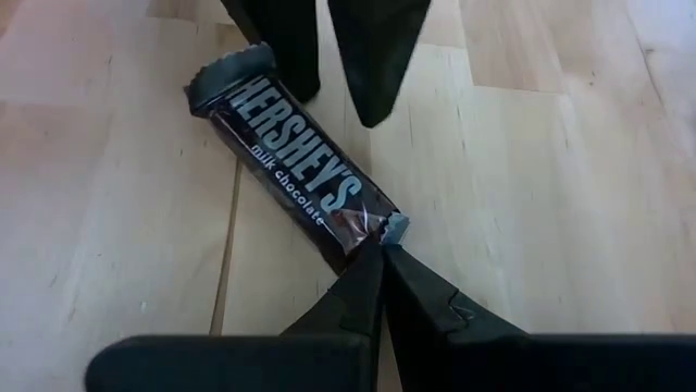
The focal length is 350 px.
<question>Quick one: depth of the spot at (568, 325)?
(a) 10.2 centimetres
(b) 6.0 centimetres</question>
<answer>a</answer>
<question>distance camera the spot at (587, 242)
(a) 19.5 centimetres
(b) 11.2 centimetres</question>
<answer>b</answer>
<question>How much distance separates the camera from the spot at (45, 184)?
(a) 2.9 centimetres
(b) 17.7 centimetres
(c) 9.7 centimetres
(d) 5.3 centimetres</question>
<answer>c</answer>
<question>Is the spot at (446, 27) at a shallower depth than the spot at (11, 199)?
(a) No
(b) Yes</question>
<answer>a</answer>
